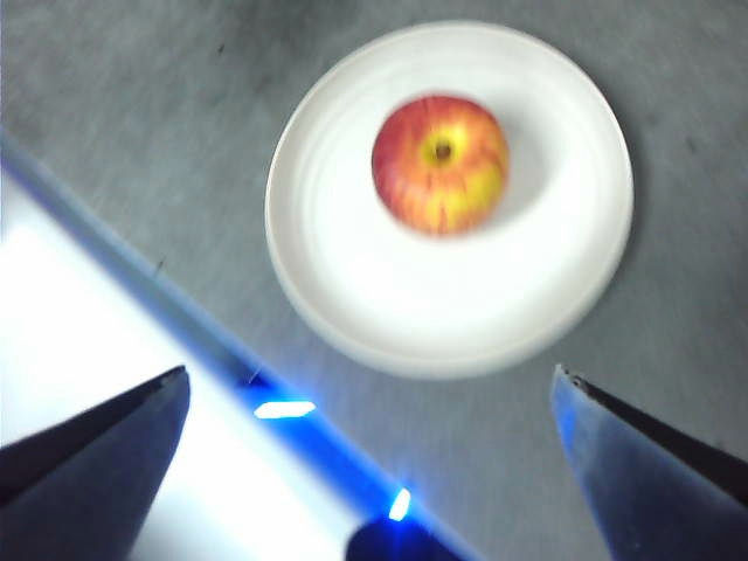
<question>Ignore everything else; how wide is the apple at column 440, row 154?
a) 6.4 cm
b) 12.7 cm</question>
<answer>a</answer>
